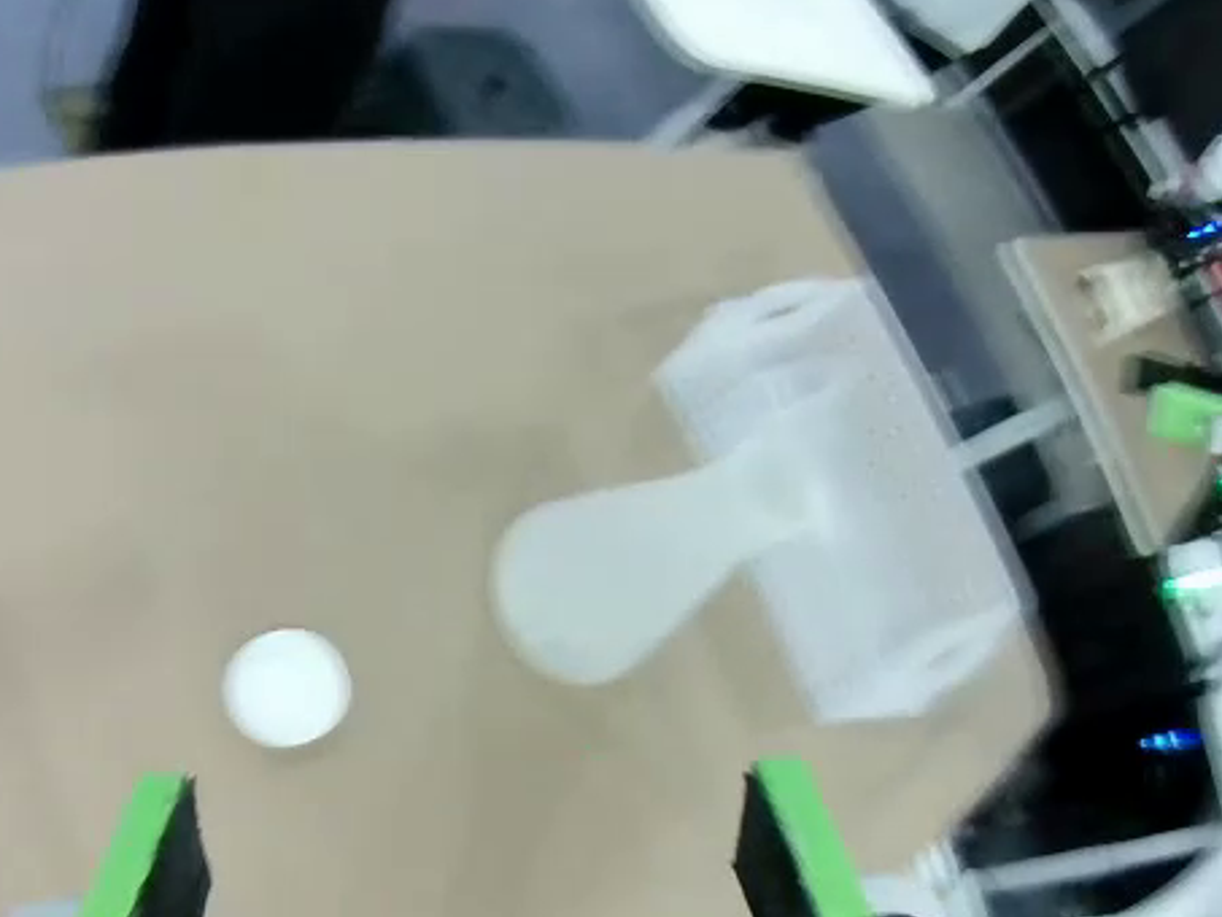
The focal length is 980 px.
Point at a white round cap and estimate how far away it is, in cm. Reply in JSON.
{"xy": [289, 678], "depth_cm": 43.6}
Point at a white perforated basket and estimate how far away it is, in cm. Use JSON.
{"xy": [894, 597], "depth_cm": 71.4}
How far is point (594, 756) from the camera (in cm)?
51.6
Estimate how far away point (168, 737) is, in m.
0.404
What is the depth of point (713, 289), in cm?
72.8
